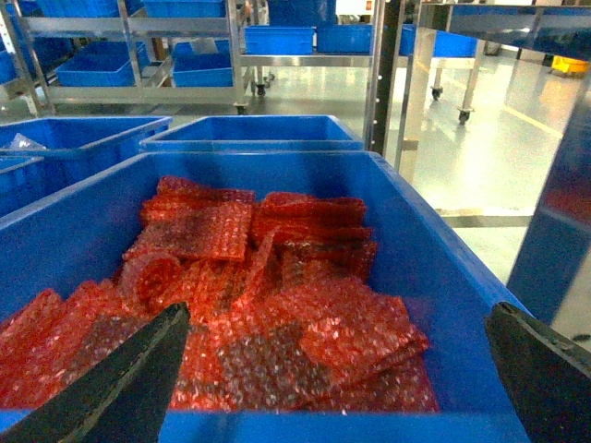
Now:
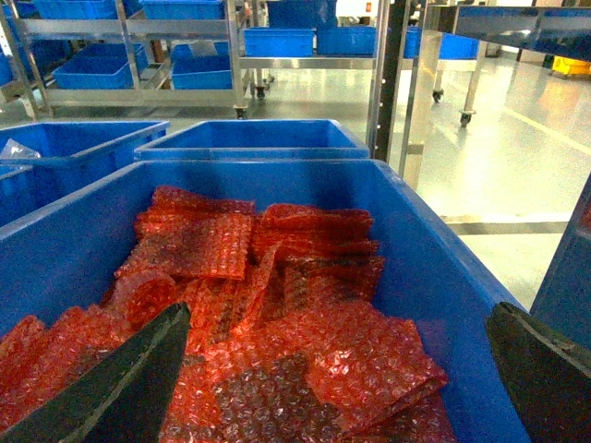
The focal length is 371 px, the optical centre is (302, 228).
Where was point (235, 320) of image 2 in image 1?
[235, 296]
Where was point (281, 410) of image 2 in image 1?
[277, 368]
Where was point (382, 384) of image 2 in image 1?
[368, 345]
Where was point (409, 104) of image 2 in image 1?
[404, 101]
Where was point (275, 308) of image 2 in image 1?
[273, 287]
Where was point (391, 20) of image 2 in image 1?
[386, 18]
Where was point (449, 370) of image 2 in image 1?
[431, 336]
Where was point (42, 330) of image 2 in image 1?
[60, 301]
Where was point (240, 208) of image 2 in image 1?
[240, 197]
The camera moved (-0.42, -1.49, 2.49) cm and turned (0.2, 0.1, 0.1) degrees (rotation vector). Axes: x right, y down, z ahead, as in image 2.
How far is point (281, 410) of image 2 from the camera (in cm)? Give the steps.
Same point in image 1: (277, 368)
Lens distortion: small
Corrected for the turn = (277, 368) rotated by (-0.2, -0.1, -0.1) degrees = (277, 370)
Disparity in y = 370 - 410 = -40 px
Pixels from centre = 370 - 228 = 142 px
Depth = (focal length · move down - pixels from centre · move ahead) / disparity = (371 · (-1.49) - 142 · 2.49) / (-40) = (-552.79 - 353.58) / (-40) = -906.37 / (-40) = 22.7 cm
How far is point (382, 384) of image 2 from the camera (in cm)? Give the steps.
Same point in image 1: (368, 345)
Lens distortion: small
Corrected for the turn = (368, 345) rotated by (-0.2, -0.1, -0.1) degrees = (368, 346)
Disparity in y = 346 - 384 = -38 px
Pixels from centre = 346 - 228 = 118 px
Depth = (focal length · move down - pixels from centre · move ahead) / disparity = (371 · (-1.49) - 118 · 2.49) / (-38) = (-552.79 - 293.82) / (-38) = -846.61 / (-38) = 22.3 cm
